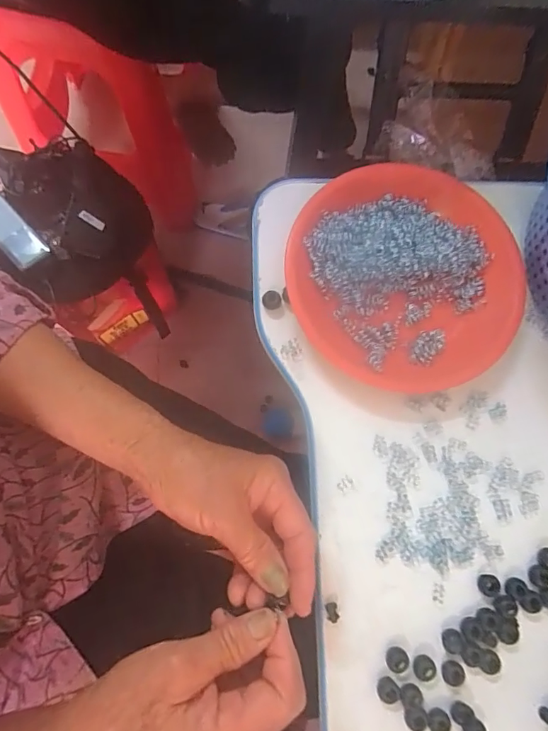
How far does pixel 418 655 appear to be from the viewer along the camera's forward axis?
32.4 cm

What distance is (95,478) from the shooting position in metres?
0.375

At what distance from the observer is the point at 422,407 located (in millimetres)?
367

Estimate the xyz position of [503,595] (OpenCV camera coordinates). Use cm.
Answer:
(17.0, 17.1, 33.4)

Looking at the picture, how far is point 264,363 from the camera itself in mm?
1039

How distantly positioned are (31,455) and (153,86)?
71.4 centimetres

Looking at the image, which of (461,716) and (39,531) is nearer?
(461,716)

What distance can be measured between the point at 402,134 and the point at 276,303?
0.636 feet

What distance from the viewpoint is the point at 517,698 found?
0.323 m

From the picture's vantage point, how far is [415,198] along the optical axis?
1.294 ft

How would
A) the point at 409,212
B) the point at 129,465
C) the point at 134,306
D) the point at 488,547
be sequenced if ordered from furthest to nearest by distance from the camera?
1. the point at 134,306
2. the point at 409,212
3. the point at 488,547
4. the point at 129,465

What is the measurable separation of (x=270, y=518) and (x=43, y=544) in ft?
0.651

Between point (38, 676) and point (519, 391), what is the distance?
0.445 m

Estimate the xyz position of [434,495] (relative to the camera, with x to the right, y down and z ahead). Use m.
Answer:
(0.126, 0.102, 0.352)

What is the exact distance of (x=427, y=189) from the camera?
390mm

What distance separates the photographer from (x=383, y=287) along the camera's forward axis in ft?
1.244

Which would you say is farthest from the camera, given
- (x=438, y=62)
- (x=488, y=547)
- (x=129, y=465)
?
(x=438, y=62)

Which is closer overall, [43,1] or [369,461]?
[369,461]

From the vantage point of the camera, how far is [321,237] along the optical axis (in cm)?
37.0

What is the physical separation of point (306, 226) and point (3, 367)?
0.252 m

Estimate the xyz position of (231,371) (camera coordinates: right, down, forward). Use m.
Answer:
(-0.098, 0.014, 1.031)

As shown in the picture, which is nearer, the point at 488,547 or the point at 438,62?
the point at 488,547

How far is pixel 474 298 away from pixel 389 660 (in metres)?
0.290
